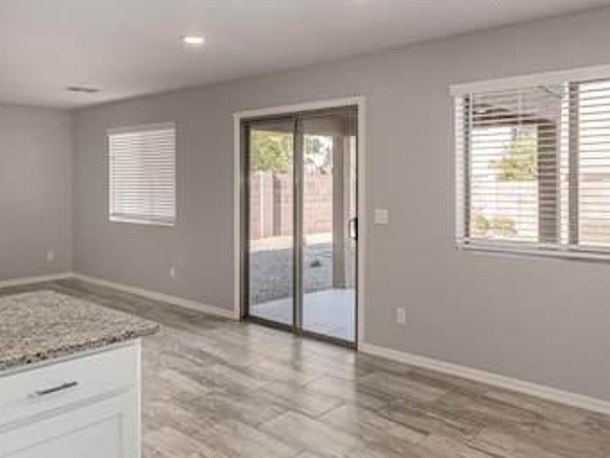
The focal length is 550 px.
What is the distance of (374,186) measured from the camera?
178 inches

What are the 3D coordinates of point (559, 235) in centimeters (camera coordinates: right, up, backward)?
(166, -3, -360)

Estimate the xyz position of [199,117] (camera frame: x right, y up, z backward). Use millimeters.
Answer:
(-1166, 1251, -6048)

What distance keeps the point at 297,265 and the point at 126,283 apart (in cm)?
300

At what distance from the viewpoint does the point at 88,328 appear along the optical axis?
1860mm

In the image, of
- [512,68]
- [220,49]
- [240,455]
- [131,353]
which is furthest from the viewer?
[220,49]

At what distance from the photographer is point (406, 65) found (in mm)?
4222

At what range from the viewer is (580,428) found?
10.7ft

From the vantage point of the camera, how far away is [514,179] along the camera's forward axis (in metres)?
3.77

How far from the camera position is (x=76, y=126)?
802 cm

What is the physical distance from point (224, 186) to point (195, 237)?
0.75 m

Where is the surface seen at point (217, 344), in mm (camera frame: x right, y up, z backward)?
(-763, -988, -4975)

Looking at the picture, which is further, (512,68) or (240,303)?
(240,303)

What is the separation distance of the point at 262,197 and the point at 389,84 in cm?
185

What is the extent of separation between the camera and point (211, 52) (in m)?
4.48

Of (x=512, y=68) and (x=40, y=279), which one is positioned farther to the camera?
(x=40, y=279)

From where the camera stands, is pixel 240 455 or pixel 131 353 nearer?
pixel 131 353

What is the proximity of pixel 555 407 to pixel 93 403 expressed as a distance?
9.56 feet

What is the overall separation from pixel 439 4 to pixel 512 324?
85.6 inches

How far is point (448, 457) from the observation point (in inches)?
118

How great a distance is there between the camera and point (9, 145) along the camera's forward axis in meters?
7.49

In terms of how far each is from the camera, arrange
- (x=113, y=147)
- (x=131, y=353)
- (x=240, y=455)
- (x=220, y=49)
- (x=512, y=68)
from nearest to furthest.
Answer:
(x=131, y=353) → (x=240, y=455) → (x=512, y=68) → (x=220, y=49) → (x=113, y=147)

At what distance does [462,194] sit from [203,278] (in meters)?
3.24
